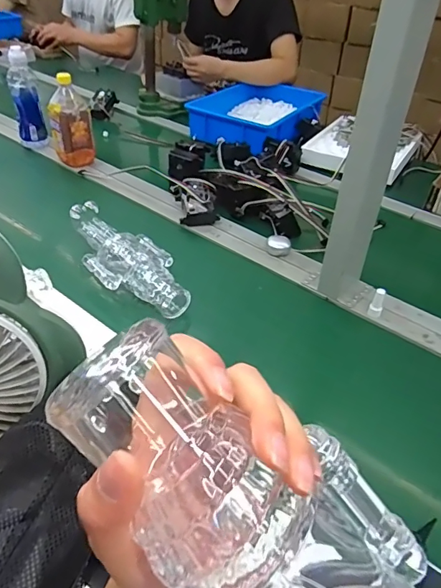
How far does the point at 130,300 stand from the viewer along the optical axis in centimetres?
79.9

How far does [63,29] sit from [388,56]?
1.844 metres

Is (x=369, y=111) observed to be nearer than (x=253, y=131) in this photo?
Yes

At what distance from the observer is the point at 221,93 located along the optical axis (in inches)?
57.92

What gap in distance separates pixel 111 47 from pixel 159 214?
1.407 m

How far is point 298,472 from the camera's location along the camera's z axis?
17.4 cm

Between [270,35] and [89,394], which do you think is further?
[270,35]

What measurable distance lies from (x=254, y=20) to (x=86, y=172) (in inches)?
33.70

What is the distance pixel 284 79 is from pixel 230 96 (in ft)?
0.615

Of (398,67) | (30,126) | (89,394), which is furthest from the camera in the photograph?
(30,126)

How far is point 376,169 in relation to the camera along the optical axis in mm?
655

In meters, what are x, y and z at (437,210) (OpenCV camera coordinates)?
(0.483, -0.185, 1.029)

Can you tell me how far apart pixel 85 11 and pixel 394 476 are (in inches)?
83.56

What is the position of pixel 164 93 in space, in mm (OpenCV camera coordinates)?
(-180, -641, 1479)

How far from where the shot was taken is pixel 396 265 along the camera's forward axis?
4.983 ft

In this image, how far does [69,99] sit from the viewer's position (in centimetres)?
106.4

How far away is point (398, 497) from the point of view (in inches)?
45.57

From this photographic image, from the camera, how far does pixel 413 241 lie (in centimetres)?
144.1

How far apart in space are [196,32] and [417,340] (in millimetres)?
1495

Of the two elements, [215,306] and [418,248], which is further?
[418,248]

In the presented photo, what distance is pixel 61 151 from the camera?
44.54 inches

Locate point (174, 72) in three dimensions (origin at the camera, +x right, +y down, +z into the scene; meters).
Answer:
(-0.148, -0.708, 1.479)

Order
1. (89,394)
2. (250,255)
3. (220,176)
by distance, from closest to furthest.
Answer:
(89,394), (250,255), (220,176)
